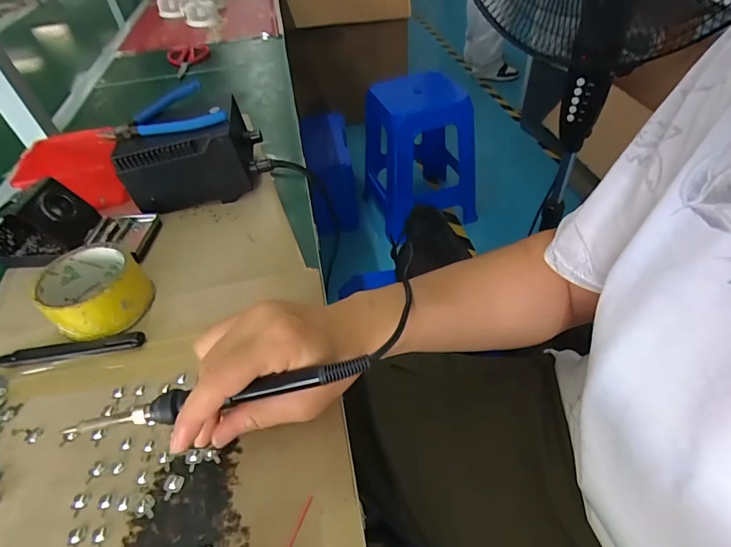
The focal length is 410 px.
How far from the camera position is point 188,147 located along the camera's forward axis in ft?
1.49

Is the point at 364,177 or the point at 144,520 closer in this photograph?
the point at 144,520

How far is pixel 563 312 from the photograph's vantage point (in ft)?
1.27

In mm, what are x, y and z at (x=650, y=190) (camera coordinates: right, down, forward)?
(183, -53, 261)

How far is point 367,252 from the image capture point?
1.65 meters

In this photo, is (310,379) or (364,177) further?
(364,177)

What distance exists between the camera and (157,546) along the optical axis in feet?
0.85

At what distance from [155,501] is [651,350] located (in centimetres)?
34.5

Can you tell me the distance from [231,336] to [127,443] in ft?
0.41

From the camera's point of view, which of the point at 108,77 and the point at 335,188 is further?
the point at 335,188

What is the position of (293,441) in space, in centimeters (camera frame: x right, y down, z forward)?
(-5.3, 12.4, 29.9)

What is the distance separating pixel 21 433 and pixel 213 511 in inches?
7.01

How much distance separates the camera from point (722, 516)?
0.24m

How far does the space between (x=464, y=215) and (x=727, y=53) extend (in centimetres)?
141.7

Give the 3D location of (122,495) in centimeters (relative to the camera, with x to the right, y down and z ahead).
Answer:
(-16.8, 15.3, 28.1)

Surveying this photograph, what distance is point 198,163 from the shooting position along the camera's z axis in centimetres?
47.1

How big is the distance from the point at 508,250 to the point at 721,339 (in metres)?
0.18

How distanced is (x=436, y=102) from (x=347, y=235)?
1.938ft

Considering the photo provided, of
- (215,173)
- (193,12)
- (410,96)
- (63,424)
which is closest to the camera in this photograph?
(63,424)

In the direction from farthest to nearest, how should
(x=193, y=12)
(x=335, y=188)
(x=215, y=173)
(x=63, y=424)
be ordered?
(x=335, y=188), (x=193, y=12), (x=215, y=173), (x=63, y=424)

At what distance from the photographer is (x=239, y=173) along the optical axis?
0.49 meters

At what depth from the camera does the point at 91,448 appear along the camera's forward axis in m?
0.30

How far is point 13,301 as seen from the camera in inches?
16.59
